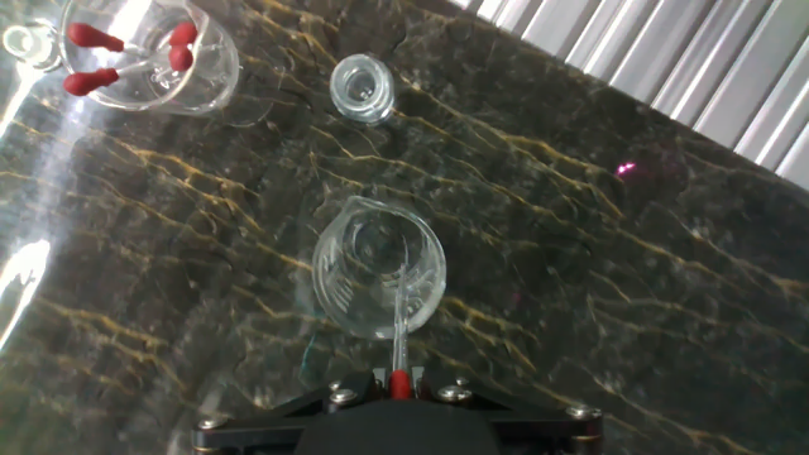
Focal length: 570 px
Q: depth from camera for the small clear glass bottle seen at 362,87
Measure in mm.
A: The distance between the lens and the small clear glass bottle seen at 362,87 is 398 mm.
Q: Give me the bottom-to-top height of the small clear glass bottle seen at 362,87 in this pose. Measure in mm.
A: The small clear glass bottle seen at 362,87 stands 77 mm high.
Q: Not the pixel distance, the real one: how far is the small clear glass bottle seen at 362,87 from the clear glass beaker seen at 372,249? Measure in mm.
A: The 3D distance between the small clear glass bottle seen at 362,87 and the clear glass beaker seen at 372,249 comes to 132 mm.
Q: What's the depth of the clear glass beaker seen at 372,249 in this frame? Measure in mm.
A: Measured from the camera, the clear glass beaker seen at 372,249 is 460 mm away.
